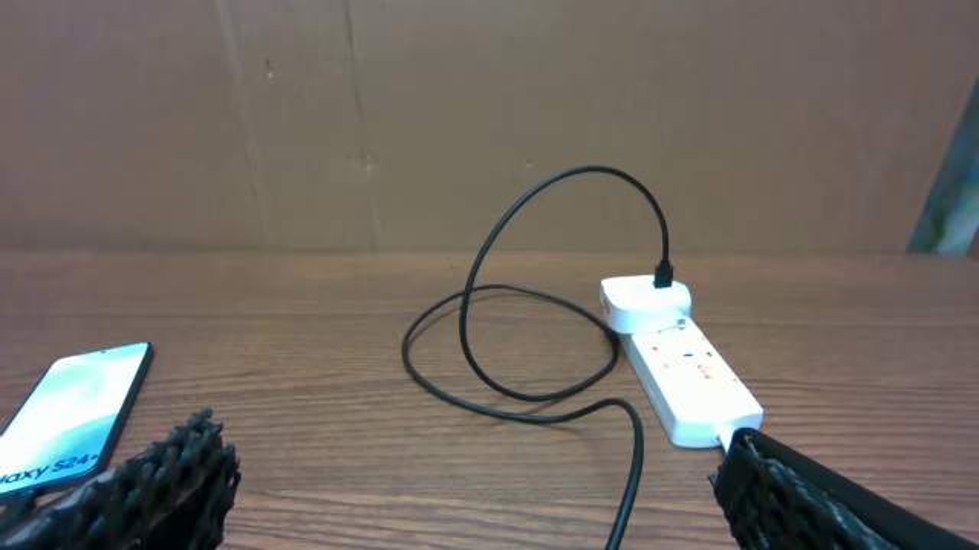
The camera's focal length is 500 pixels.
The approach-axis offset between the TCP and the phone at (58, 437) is 19 cm.
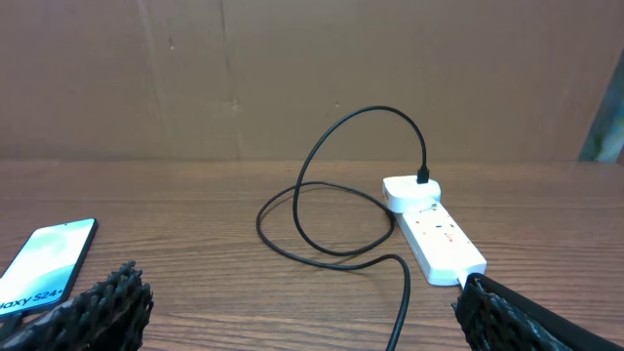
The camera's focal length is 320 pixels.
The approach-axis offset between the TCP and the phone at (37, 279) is 19 cm.
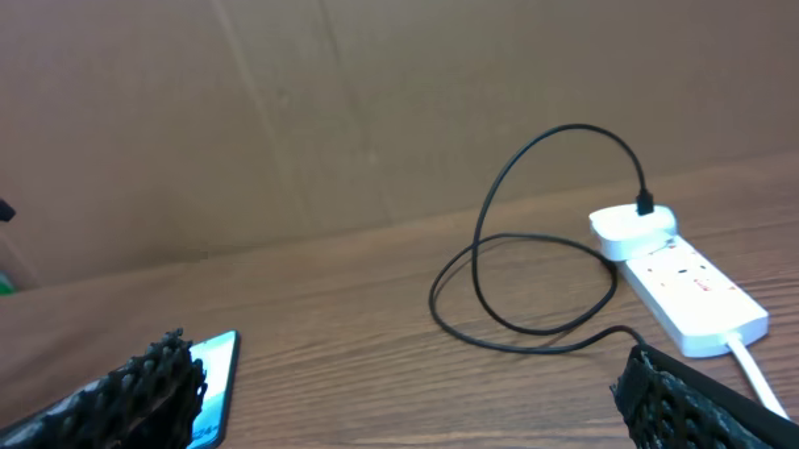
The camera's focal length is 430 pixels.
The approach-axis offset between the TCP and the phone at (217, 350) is 29 cm.
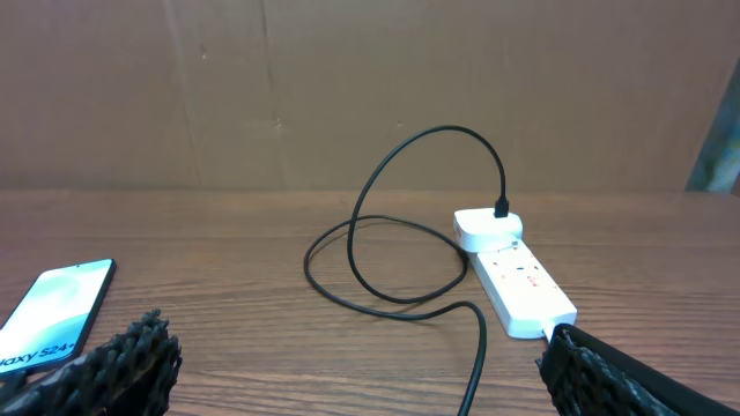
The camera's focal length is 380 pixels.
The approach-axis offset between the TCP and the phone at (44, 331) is 19 cm.
